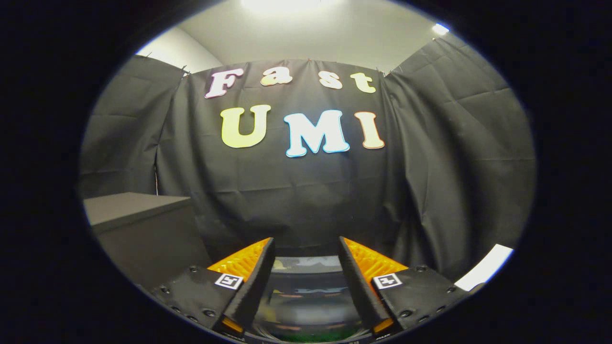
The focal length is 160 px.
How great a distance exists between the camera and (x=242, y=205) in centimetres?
78.8

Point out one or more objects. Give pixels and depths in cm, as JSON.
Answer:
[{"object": "black cloth wall", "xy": [296, 191], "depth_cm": 81.7}]

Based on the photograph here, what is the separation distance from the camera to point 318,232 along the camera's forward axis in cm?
80.4

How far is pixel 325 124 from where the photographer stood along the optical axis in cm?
86.0

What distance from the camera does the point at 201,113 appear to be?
769mm

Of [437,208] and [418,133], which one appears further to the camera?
[418,133]

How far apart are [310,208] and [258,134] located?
563mm

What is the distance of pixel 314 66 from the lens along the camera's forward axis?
2.952 ft

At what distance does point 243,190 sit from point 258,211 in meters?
0.156

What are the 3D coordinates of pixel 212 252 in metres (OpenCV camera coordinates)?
(-0.600, 0.528, 0.725)

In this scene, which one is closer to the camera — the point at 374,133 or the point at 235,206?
the point at 235,206

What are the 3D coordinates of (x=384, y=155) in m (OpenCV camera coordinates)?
(0.479, -0.171, 0.914)

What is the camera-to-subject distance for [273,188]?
815 millimetres

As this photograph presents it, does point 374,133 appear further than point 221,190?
Yes

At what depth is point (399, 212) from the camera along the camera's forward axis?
85.8 centimetres

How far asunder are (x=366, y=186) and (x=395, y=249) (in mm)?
527

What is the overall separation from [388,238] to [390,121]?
0.929m

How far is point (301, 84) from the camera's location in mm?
884
